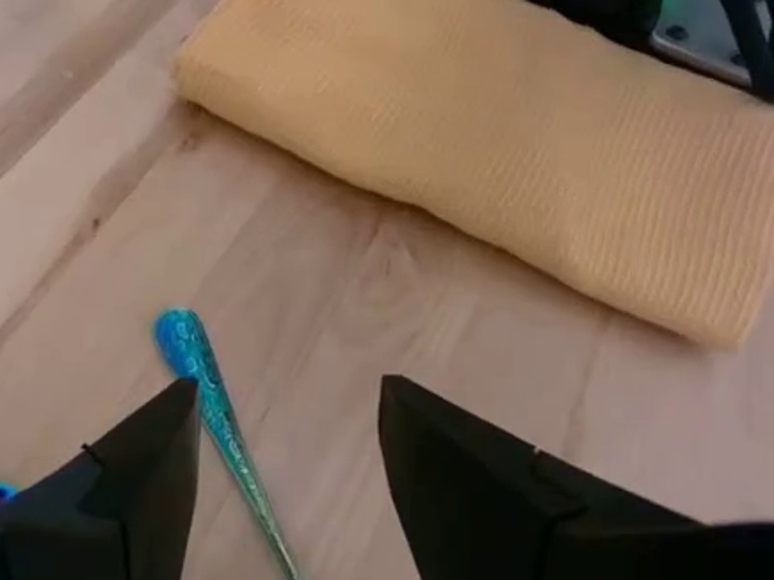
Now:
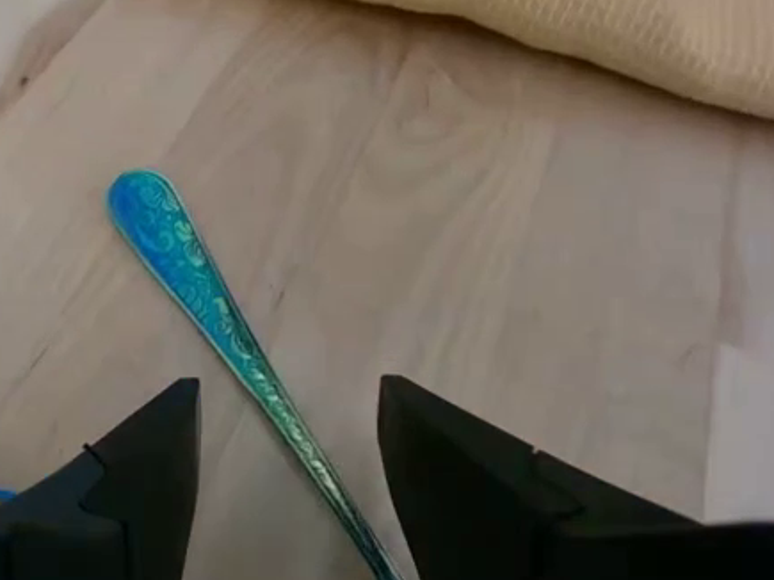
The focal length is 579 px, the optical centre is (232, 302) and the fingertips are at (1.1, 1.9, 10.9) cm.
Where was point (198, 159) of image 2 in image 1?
[217, 302]
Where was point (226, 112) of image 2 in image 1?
[242, 265]
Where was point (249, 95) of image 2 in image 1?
[260, 251]
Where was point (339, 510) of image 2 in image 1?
[285, 567]
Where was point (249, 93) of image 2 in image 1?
[260, 249]
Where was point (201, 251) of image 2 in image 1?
[215, 374]
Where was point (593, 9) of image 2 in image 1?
[513, 219]
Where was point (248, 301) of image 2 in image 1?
[243, 415]
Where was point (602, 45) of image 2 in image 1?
[518, 243]
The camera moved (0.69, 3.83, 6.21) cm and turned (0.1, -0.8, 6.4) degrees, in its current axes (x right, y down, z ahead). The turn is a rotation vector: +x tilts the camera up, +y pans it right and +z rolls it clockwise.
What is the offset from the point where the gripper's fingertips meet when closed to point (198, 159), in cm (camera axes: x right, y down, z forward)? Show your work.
Match in image 1: (217, 302)
Lens distortion: small
Corrected for the turn = (217, 302) rotated by (-0.1, 0.8, -6.4) degrees = (225, 304)
Disparity in y = 304 - 159 = 145 px
Pixels from centre = 304 - 302 = 2 px
Depth = (focal length · move down - pixels from centre · move ahead) / disparity = (579 · 3.83 - 2 · 6.21) / 145 = (2217.57 - 12.42) / 145 = 2205.15 / 145 = 15.2 cm
Right of the camera = (x - centre x) · depth / focal length = (198 - 232) · 15.2 / 579 = -0.9 cm
Down from the camera = (y - centre y) · depth / focal length = (159 - 302) · 15.2 / 579 = -3.8 cm
From the fingertips = (right, down, depth) - fingertips = (-0.9, -3.8, 15.2) - (1.1, 1.9, 10.9) = (-2.0, -5.7, 4.3) cm
Between the fingers? no
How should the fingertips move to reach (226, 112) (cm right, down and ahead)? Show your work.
Match in image 1: (242, 265)
Lens distortion: small
Corrected for the turn = (242, 265) rotated by (-0.1, 0.8, -6.4) degrees = (246, 265)
Disparity in y = 265 - 112 = 153 px
Pixels from centre = 265 - 302 = -37 px
Depth = (focal length · move down - pixels from centre · move ahead) / disparity = (579 · 3.83 - (-37) · 6.21) / 153 = (2217.57 - (-229.77)) / 153 = 2447.34 / 153 = 16.0 cm
Right of the camera = (x - centre x) · depth / focal length = (226 - 232) · 16.0 / 579 = -0.2 cm
Down from the camera = (y - centre y) · depth / focal length = (112 - 302) · 16.0 / 579 = -5.3 cm
From the fingertips = (right, down, depth) - fingertips = (-0.2, -5.3, 16.0) - (1.1, 1.9, 10.9) = (-1.3, -7.2, 5.1) cm
Between the fingers? no
